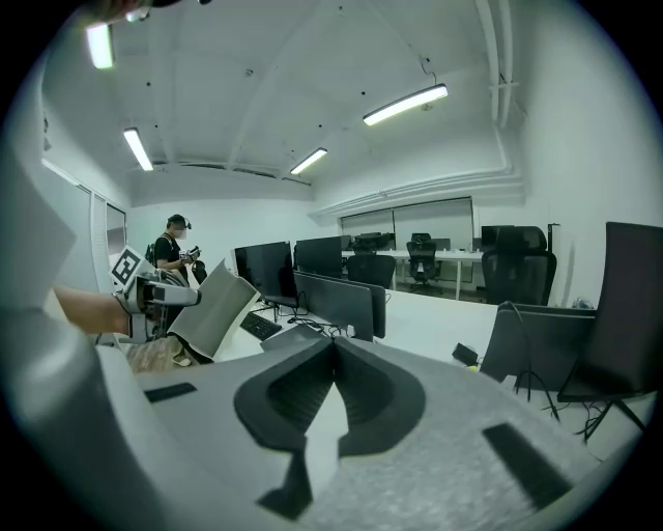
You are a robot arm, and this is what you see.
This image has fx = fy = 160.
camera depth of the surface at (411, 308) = 0.9 meters
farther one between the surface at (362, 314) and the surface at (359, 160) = The surface at (359, 160)
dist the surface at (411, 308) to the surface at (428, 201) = 3.2 meters
